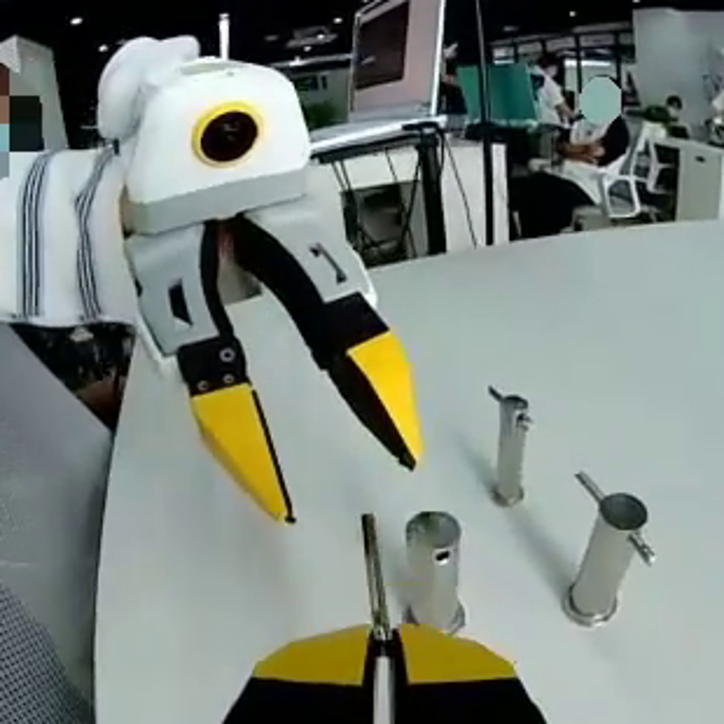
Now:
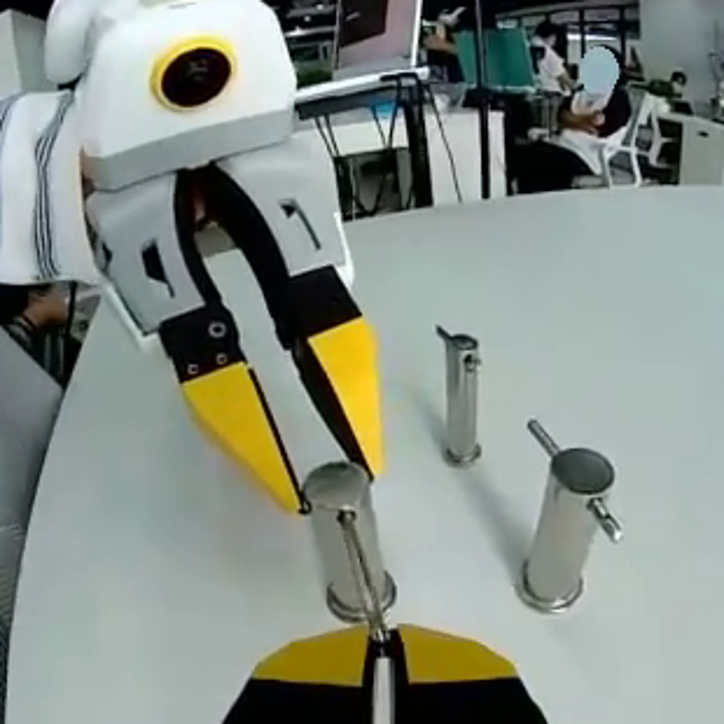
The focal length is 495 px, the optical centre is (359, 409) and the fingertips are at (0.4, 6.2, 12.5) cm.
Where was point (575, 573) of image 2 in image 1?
[612, 594]
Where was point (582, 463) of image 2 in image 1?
[623, 506]
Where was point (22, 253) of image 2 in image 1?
[66, 297]
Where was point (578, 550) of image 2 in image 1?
[616, 574]
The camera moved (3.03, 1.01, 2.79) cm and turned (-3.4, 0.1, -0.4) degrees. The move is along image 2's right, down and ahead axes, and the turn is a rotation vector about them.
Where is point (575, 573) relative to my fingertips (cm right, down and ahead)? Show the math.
Same point in image 1: (612, 594)
Lens distortion: too large to triangulate
Estimated depth ≈ 15.0 cm
Right of the camera ≈ 7.3 cm
Down from the camera ≈ 5.6 cm
Offset = (right, down, depth) - fingertips = (7.3, 5.6, 15.0) - (0.4, 6.2, 12.5) = (6.9, -0.6, 2.5) cm
If I closed now, would that point be between the fingertips? no
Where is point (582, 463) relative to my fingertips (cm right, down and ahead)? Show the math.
Same point in image 1: (623, 506)
Lens distortion: too large to triangulate
Estimated depth ≈ 13.3 cm
Right of the camera ≈ 6.5 cm
Down from the camera ≈ 1.6 cm
Offset = (right, down, depth) - fingertips = (6.5, 1.6, 13.3) - (0.4, 6.2, 12.5) = (6.1, -4.6, 0.8) cm
If I closed now, would that point be between the fingertips? no
